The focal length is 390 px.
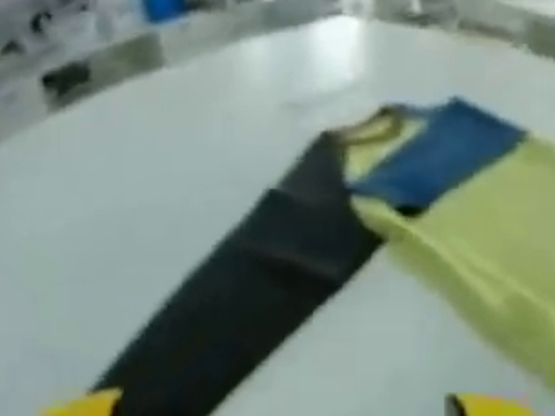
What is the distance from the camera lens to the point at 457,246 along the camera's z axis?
31.7cm

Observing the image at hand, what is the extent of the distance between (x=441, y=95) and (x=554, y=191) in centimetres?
31.6

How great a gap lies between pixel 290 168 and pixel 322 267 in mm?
171

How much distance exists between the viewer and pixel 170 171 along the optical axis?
20.08 inches

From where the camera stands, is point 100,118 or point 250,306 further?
point 100,118

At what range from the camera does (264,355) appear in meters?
0.264

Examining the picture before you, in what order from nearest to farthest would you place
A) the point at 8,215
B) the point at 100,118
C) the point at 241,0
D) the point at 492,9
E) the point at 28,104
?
the point at 8,215
the point at 100,118
the point at 28,104
the point at 241,0
the point at 492,9

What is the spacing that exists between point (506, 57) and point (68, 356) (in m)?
1.067

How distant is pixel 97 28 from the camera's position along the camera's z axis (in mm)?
2039

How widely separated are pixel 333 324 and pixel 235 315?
78 millimetres

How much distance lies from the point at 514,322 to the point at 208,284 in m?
0.252

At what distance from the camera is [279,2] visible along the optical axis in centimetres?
248.0

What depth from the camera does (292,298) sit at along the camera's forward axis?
303mm

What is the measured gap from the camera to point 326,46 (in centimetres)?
97.7

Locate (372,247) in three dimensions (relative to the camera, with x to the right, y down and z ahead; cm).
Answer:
(8.4, 3.5, 33.7)

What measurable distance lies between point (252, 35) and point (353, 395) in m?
2.699

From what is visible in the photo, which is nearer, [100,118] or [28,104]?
[100,118]

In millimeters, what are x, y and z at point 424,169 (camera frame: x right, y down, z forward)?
(169, -46, 423)

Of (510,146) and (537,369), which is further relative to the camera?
(510,146)

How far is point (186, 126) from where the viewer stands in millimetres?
636

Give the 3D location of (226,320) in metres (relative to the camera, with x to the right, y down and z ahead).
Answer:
(-0.040, 0.088, 0.294)

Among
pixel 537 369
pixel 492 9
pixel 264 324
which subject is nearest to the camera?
pixel 537 369

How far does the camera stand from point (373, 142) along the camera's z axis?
1.619ft
